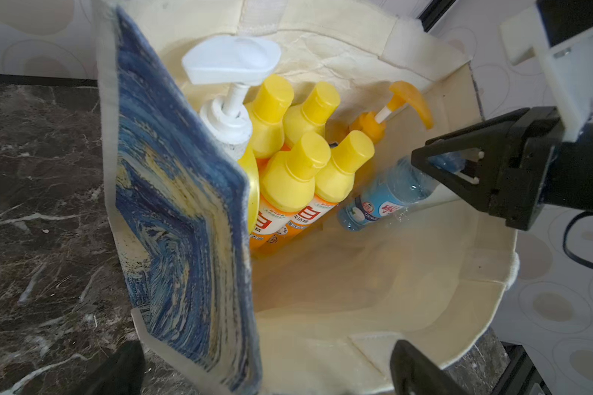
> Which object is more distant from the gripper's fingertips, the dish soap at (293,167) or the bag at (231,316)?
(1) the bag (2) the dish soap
2
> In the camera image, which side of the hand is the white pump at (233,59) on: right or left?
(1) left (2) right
1
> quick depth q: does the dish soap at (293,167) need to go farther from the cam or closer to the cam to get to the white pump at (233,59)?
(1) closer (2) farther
1
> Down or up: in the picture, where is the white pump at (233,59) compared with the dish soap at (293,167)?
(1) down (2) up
2
